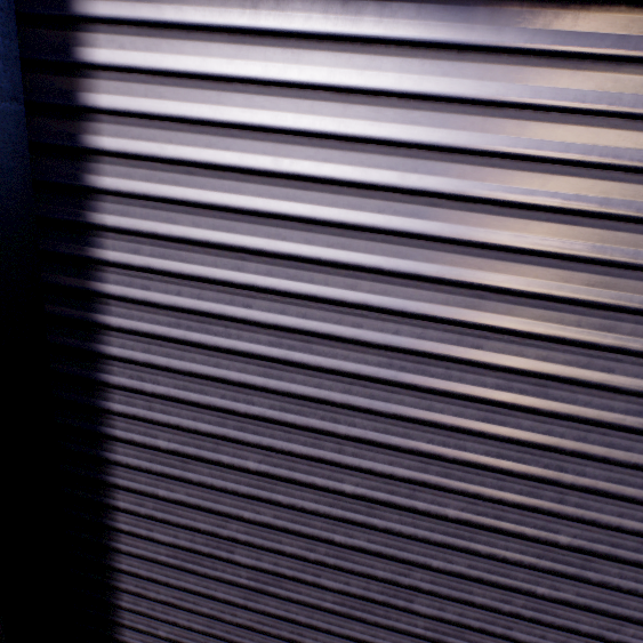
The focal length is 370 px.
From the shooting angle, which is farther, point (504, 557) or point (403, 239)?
point (504, 557)

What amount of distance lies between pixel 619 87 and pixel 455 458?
129cm

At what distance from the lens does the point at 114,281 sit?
1466 millimetres

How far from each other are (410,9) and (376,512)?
1782 mm

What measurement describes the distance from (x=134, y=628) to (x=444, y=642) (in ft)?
5.46

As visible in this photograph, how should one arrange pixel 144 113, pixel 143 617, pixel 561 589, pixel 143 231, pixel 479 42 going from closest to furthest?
pixel 479 42 → pixel 144 113 → pixel 143 231 → pixel 561 589 → pixel 143 617

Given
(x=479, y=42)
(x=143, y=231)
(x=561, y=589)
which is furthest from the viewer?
(x=561, y=589)

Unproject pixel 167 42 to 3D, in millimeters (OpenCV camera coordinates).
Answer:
(-504, -910, 1171)

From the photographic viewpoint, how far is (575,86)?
1011mm

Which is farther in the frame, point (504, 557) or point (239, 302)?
point (504, 557)

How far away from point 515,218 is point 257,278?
0.89 metres

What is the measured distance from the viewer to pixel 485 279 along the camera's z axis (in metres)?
1.21

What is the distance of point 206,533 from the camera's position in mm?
1775

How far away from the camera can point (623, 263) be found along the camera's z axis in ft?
3.67

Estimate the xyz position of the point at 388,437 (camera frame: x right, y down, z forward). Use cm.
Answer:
(26, 46, 145)

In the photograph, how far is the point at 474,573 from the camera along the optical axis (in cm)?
156

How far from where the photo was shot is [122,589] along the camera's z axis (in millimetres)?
2006

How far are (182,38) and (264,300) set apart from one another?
2.94ft

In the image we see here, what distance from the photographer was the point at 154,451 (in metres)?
1.69

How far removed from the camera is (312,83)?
3.71 ft

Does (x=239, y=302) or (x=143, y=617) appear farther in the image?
(x=143, y=617)

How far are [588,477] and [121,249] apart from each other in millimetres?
1950

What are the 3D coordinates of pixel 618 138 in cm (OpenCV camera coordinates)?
(85, -53, 103)
